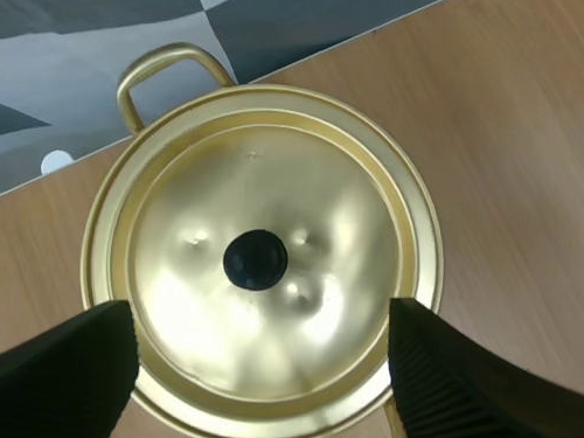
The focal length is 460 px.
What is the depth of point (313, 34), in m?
0.286
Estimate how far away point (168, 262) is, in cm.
21.9
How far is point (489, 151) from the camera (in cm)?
29.4
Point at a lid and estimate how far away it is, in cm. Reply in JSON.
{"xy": [315, 214], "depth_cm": 22.1}
